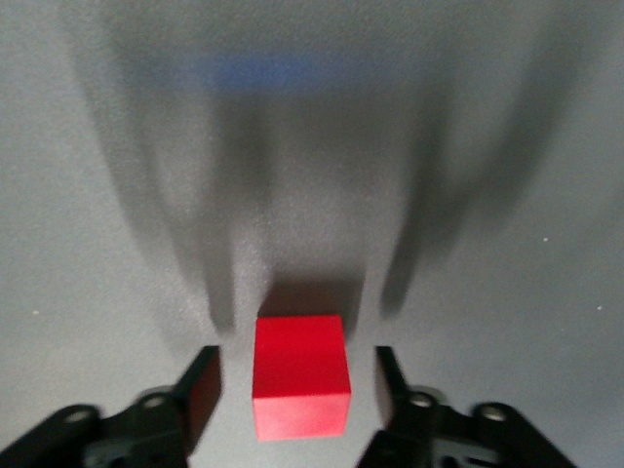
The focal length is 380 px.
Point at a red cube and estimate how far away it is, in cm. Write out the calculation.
Location: (300, 376)
Edge pixels: (298, 316), (302, 438)
Size in pixels = sqrt((302 - 298)^2 + (438 - 316)^2) = 122 px
True size: about 4.5 cm
Depth = focal length * true size / size in pixels = 380 * 4.5 / 122 = 14.0 cm
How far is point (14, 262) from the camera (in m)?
0.131
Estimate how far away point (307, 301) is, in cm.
15.1
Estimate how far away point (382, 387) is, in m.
0.134
